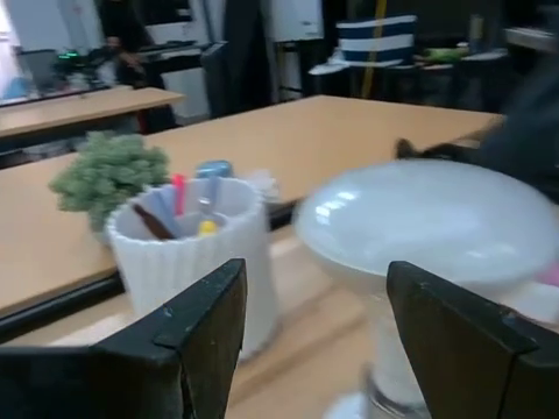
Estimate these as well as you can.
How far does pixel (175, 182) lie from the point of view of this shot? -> about 13 in
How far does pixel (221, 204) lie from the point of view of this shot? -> about 13 in
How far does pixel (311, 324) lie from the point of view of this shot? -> about 13 in
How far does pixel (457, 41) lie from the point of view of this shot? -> about 86 in
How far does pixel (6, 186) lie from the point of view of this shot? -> about 33 in
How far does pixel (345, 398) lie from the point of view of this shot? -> about 10 in
